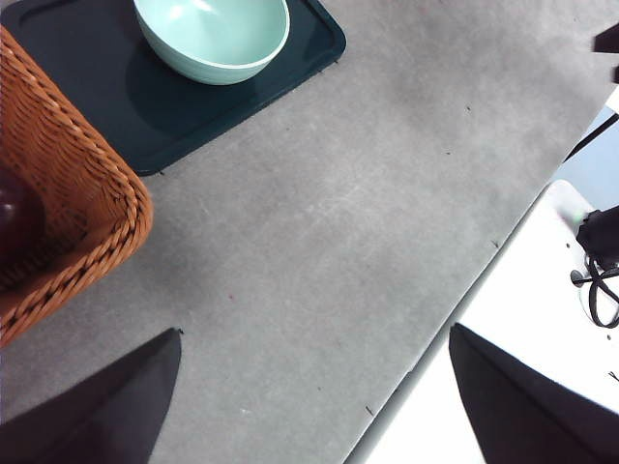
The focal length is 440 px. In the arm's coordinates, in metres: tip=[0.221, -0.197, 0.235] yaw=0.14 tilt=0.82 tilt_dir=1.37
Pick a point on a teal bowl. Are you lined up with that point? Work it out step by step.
Teal bowl: pixel (218, 43)
Going straight down, the gripper lands at: (218, 388)
Offset right in the image ≈ -0.027 m
Offset up in the image ≈ 0.290 m
Image right, in the arm's axes = (cos(yaw), sin(yaw)) = (cos(0.14), sin(0.14)) = (0.990, 0.140)
Image up, in the arm's axes = (-sin(yaw), cos(yaw)) = (-0.140, 0.990)
Move = offset right × image right + offset up × image up = -0.027 × (0.990, 0.140) + 0.290 × (-0.140, 0.990) = (-0.067, 0.283) m
Goal = tip + move = (0.221, -0.197) + (-0.067, 0.283) = (0.154, 0.086) m
Distance to move = √((-0.067)² + 0.283²) = 0.291 m
Lined up (within 0.02 m)? 0.291 ≥ 0.02, so no
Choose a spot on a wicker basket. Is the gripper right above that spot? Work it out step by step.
Wicker basket: pixel (95, 200)
Going straight down, the gripper lands at: (218, 388)
Offset right in the image ≈ -0.093 m
Offset up in the image ≈ 0.110 m
Image right, in the arm's axes = (cos(yaw), sin(yaw)) = (cos(0.14), sin(0.14)) = (0.990, 0.140)
Image up, in the arm's axes = (-sin(yaw), cos(yaw)) = (-0.140, 0.990)
Move = offset right × image right + offset up × image up = -0.093 × (0.990, 0.140) + 0.110 × (-0.140, 0.990) = (-0.107, 0.096) m
Goal = tip + move = (0.221, -0.197) + (-0.107, 0.096) = (0.114, -0.101) m
Distance to move = √((-0.107)² + 0.096²) = 0.144 m
Lined up (within 0.02 m)? 0.144 ≥ 0.02, so no
